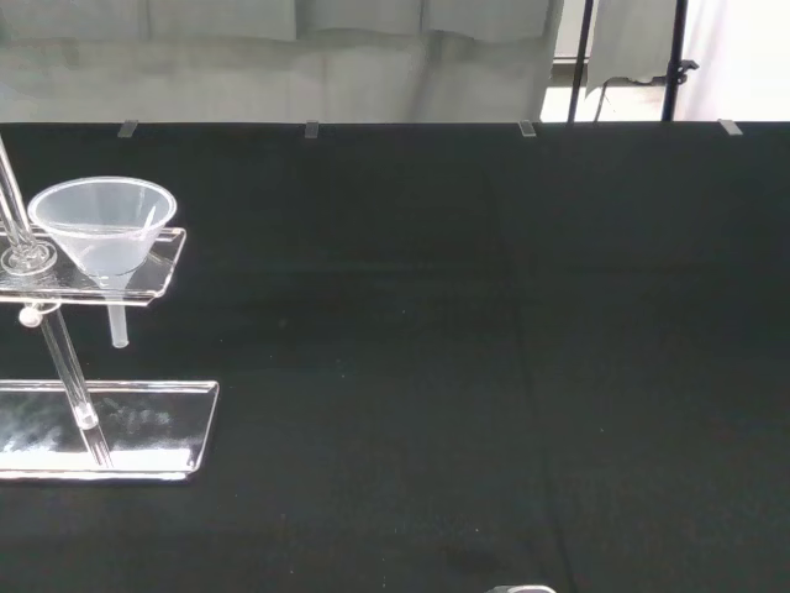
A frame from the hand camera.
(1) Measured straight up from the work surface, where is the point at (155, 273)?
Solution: The point at (155, 273) is 180 millimeters above the work surface.
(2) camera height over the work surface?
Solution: The lens's height over the work surface is 495 millimeters.
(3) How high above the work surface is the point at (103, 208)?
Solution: Relative to the work surface, the height of the point at (103, 208) is 205 millimeters.
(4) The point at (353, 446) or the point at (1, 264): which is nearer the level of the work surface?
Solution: The one that's lower is the point at (353, 446).
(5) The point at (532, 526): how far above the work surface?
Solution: The point at (532, 526) is 0 millimeters above the work surface.
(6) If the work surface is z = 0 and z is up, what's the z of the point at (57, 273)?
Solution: The point at (57, 273) is 179 millimeters above the work surface.
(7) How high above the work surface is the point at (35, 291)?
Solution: Measured up from the work surface, the point at (35, 291) is at 178 millimeters.
